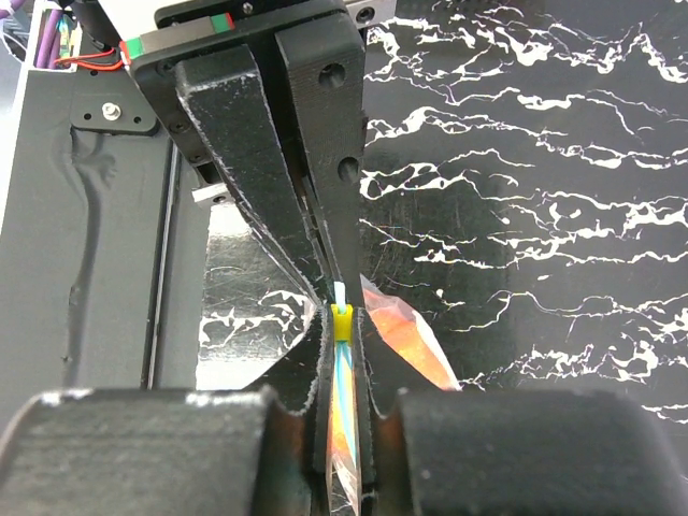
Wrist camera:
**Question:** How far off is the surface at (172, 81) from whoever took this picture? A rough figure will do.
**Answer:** about 4 in

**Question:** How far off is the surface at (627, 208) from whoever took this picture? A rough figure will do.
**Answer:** about 15 in

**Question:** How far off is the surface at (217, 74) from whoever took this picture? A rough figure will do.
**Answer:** about 4 in

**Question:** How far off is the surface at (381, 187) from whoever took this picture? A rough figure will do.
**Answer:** about 15 in

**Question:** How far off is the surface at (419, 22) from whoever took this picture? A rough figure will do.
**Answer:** about 16 in

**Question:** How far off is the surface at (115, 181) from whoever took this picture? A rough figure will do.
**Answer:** about 14 in

